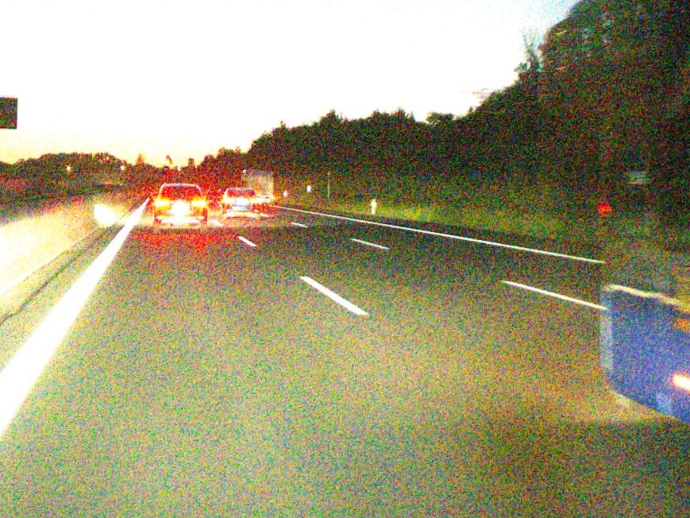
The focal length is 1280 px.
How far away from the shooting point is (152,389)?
382 inches

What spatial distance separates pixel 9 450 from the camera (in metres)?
7.39

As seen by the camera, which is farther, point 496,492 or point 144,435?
point 144,435

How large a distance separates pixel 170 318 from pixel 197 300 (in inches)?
93.6

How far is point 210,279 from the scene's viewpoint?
21238 mm

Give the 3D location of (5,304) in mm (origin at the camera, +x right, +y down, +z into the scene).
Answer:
(-4409, 583, 16368)

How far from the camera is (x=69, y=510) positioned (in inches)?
237

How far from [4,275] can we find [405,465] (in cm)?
1236

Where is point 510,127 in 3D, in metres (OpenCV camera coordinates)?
(10.08, -7.72, 80.00)

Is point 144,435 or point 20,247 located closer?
point 144,435

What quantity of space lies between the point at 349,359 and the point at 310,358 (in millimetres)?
375

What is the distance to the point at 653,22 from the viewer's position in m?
7.41

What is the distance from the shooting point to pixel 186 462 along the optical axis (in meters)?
7.18

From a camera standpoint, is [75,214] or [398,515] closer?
[398,515]

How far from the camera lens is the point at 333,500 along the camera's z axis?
6.44 meters

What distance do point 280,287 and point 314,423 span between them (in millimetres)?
11225

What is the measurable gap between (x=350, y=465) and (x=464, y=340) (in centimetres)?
619

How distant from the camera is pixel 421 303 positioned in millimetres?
17429

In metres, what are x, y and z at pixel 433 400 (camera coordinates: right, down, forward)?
(0.63, 0.98, 9.53)

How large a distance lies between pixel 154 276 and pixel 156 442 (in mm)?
14208

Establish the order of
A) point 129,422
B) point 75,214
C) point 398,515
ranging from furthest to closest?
point 75,214, point 129,422, point 398,515

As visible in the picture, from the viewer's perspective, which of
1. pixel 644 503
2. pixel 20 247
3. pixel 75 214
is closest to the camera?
pixel 644 503

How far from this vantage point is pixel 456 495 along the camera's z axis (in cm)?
665
